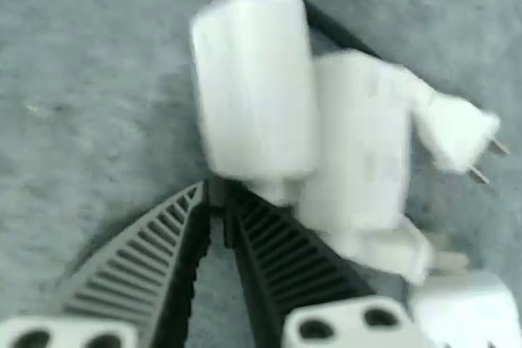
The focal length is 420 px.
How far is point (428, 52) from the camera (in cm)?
15.3
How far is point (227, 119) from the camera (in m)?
0.114
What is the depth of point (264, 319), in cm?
8.4
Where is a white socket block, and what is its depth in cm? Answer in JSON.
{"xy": [356, 189], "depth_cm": 11.8}
